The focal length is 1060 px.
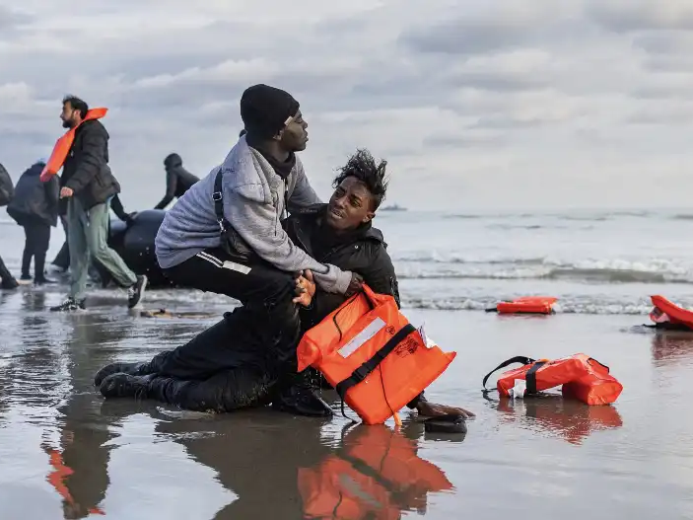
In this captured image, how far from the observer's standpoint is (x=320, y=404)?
507 centimetres

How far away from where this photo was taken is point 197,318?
32.3 feet

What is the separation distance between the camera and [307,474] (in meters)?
3.92

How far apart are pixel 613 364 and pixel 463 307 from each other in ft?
13.6

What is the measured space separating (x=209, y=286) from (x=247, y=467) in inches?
53.7

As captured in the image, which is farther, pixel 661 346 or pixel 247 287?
pixel 661 346

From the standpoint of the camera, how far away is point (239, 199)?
4864mm

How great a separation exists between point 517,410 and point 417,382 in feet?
2.13

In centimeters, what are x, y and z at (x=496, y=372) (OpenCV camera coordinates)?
(92, 69, 650)

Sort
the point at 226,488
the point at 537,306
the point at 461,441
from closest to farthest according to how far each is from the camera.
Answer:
1. the point at 226,488
2. the point at 461,441
3. the point at 537,306

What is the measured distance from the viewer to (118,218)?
13.9m

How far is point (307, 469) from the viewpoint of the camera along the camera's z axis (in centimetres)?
399

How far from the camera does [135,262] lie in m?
13.3

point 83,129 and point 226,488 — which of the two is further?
point 83,129

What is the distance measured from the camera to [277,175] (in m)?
4.99

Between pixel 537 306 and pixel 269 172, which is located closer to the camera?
pixel 269 172

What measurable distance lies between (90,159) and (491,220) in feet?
97.3

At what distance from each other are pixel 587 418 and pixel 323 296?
4.54 ft

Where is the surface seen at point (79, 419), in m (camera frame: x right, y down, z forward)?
(-1.24, 0.74, 4.89)

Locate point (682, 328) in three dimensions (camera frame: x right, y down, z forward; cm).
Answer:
(270, 55, 852)

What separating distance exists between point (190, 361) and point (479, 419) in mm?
1508

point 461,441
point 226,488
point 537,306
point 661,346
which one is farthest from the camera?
point 537,306

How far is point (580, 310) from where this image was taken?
10368mm
